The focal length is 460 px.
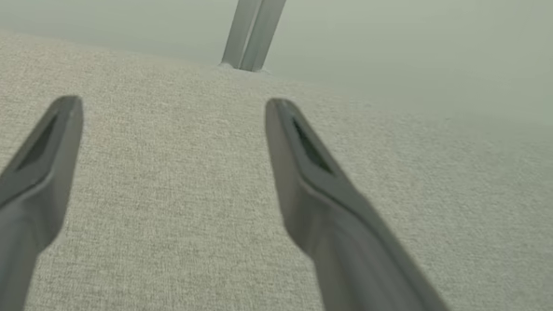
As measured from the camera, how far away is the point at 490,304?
31.3cm

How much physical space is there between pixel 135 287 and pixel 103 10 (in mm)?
588

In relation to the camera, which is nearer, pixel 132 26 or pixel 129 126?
pixel 129 126

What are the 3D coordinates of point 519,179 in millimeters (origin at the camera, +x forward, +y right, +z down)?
(460, 206, 17)

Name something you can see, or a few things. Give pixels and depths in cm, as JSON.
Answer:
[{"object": "grey post", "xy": [255, 19], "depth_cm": 76.4}]

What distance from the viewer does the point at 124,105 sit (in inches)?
13.70

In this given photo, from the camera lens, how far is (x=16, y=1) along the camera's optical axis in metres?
0.645

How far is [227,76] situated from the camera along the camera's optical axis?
18.12 inches

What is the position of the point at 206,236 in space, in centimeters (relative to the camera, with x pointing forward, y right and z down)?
(27.3, -4.0, 4.7)

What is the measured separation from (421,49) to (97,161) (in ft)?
2.346

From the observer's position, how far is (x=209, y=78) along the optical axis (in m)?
0.442

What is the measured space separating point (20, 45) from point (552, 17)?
34.56 inches

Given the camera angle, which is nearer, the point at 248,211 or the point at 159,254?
the point at 159,254

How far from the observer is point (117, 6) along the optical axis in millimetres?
692

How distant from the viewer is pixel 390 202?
36.0cm

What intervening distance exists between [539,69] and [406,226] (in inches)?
29.52

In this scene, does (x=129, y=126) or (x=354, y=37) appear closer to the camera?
(x=129, y=126)

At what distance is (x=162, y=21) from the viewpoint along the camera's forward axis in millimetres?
725
